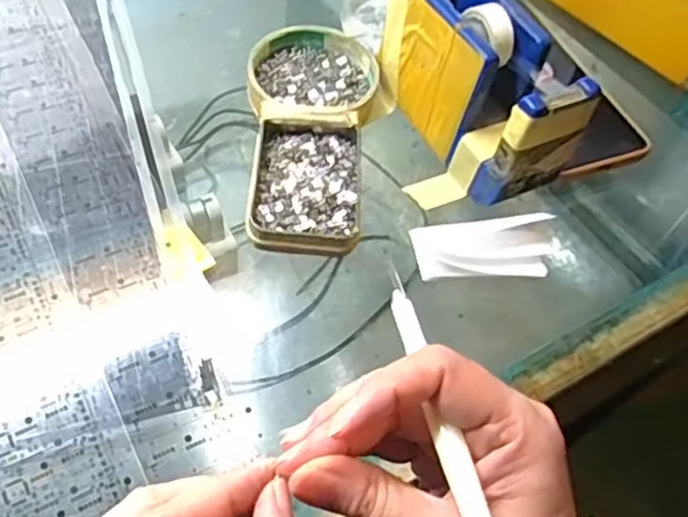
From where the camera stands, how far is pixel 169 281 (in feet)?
1.086

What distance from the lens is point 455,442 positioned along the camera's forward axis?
22.7 cm

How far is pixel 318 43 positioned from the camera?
45.6 cm

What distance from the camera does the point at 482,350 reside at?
554 millimetres

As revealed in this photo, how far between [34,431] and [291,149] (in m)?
0.214

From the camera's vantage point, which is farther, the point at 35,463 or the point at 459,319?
the point at 459,319

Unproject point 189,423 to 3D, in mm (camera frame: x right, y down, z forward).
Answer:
(-71, 75, 295)

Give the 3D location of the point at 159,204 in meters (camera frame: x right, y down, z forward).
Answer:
(-0.103, -0.030, 0.359)

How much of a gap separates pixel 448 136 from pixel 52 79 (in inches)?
9.89

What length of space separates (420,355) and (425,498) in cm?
4.7

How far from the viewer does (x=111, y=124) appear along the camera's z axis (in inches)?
15.46

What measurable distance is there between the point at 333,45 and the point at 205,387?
0.846 ft

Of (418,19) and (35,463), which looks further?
(418,19)

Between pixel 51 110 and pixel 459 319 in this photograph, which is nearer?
pixel 51 110

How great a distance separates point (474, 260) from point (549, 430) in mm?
151

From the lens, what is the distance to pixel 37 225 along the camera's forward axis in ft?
1.120

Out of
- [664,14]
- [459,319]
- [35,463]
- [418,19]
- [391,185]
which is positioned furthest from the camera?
[391,185]

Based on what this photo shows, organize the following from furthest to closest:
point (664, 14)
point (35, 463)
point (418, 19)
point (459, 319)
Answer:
1. point (459, 319)
2. point (664, 14)
3. point (418, 19)
4. point (35, 463)

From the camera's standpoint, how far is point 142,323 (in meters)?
0.315

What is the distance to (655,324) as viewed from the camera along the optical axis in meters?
0.379

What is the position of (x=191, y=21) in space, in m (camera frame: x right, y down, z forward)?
(-0.178, -0.274, 0.759)

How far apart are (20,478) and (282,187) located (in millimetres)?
201

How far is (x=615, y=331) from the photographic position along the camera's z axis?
1.216 feet
